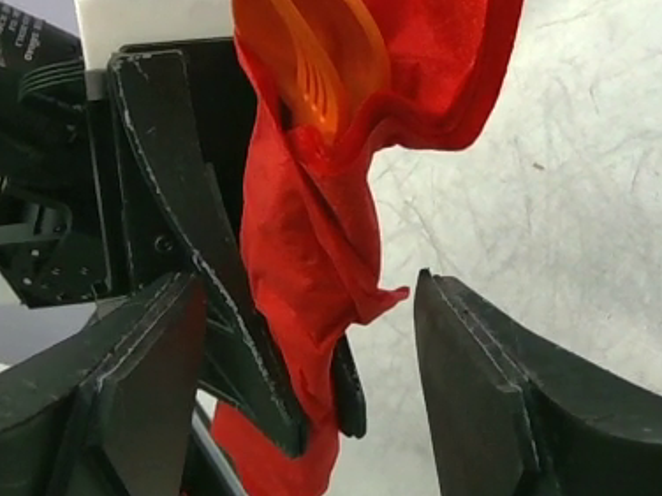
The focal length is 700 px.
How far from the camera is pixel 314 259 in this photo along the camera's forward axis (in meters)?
0.163

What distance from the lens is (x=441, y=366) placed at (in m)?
0.125

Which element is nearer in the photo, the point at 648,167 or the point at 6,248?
the point at 6,248

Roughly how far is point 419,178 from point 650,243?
0.701 feet

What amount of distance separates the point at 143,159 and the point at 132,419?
11.0cm

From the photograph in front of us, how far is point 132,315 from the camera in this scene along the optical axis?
11.1cm

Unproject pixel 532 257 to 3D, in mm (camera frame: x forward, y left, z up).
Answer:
(516, -148, -6)

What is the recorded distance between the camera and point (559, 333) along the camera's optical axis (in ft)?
1.570

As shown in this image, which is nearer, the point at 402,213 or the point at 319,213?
the point at 319,213

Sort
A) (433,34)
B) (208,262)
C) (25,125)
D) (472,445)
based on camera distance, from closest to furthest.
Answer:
1. (472,445)
2. (433,34)
3. (208,262)
4. (25,125)

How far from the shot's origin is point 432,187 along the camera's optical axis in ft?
1.990

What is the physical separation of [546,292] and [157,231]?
14.00 inches

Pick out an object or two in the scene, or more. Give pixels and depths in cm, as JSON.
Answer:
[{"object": "orange spoon", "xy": [312, 53], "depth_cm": 13.6}, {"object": "napkin", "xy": [342, 210], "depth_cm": 15.2}]

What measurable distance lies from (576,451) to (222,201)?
0.147 metres

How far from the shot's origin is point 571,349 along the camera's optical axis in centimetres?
46.9

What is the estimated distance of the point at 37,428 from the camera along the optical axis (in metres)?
0.068

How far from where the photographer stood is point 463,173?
1.936ft

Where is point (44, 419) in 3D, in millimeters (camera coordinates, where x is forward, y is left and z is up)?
(71, 29, -17)
